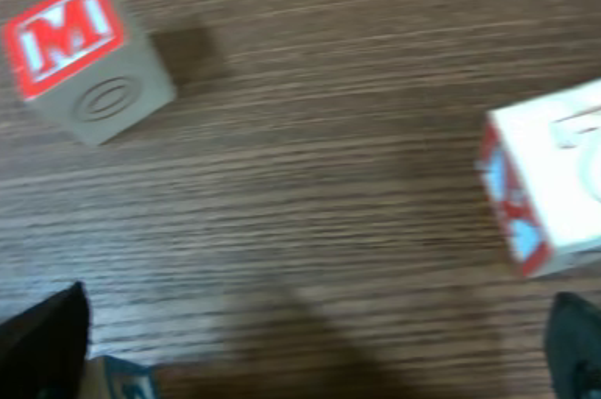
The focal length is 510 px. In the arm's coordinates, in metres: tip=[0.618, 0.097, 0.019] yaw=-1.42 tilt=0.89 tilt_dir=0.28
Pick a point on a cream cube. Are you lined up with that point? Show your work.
Cream cube: pixel (116, 382)
Where the gripper would land if lowered vertically: (337, 331)
Error right in the picture ~ -0.045 m
Error up in the picture ~ -0.012 m
Picture right, in the arm's axes = (cos(yaw), sin(yaw)) = (cos(-1.42), sin(-1.42)) = (0.150, -0.989)
Picture up, in the arm's axes = (-sin(yaw), cos(yaw)) = (0.989, 0.150)
Move = error right * picture right + error up * picture up = -0.045 * (0.150, -0.989) + (-0.012) * (0.989, 0.150) = (-0.019, 0.043) m
Goal = tip + move = (0.618, 0.097) + (-0.019, 0.043) = (0.599, 0.140) m
Length of the move = sqrt((-0.019)**2 + 0.043**2) = 0.047 m
Lined up (within 0.02 m)? 0.047 >= 0.02, so no
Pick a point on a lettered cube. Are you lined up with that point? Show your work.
Lettered cube: pixel (92, 78)
Where the gripper would land if lowered vertically: (337, 331)
Error right in the picture ~ -0.064 m
Error up in the picture ~ 0.062 m
Picture right, in the arm's axes = (cos(yaw), sin(yaw)) = (cos(-1.42), sin(-1.42)) = (0.150, -0.989)
Picture up, in the arm's axes = (-sin(yaw), cos(yaw)) = (0.989, 0.150)
Move = error right * picture right + error up * picture up = -0.064 * (0.150, -0.989) + 0.062 * (0.989, 0.150) = (0.052, 0.073) m
Goal = tip + move = (0.618, 0.097) + (0.052, 0.073) = (0.670, 0.170) m
Length of the move = sqrt(0.052**2 + 0.073**2) = 0.090 m
Lined up (within 0.02 m)? 0.090 >= 0.02, so no
